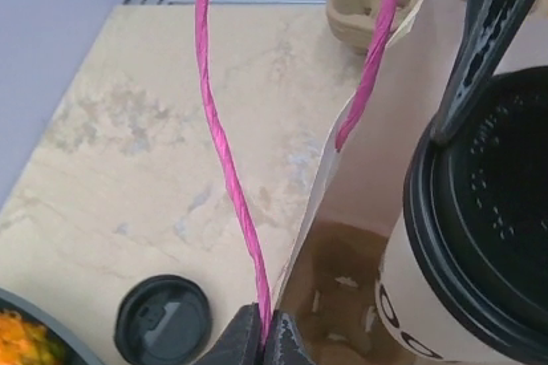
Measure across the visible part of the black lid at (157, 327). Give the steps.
Physical span: about 9.2 cm
Edges: (126, 359), (198, 287)
Span in the image = sqrt((198 - 126)^2 + (359 - 287)^2) = 102 px
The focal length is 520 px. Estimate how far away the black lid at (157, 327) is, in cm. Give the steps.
Depth = focal length * physical span / span in the image = 520 * 9.2 / 102 = 46.9 cm
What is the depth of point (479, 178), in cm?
13.3
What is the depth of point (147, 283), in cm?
49.4
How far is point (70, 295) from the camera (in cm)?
54.5
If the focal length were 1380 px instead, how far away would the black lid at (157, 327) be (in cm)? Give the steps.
Depth = focal length * physical span / span in the image = 1380 * 9.2 / 102 = 124.5 cm
